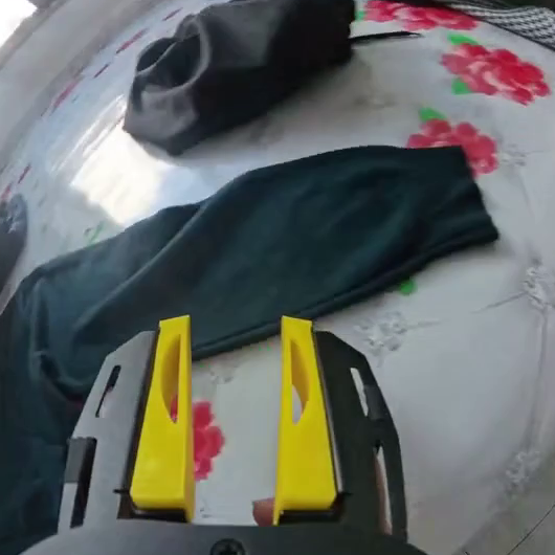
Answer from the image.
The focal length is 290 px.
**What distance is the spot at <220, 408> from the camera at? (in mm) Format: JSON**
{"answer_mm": 229}

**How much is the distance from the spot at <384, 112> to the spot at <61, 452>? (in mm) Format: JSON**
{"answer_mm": 573}

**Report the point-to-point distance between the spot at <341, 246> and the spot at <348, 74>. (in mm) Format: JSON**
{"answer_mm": 290}

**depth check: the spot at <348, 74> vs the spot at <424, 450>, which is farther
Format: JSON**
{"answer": "spot at <348, 74>"}

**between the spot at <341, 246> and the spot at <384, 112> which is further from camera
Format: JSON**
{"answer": "spot at <384, 112>"}

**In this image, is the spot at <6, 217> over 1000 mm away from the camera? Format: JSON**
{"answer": false}

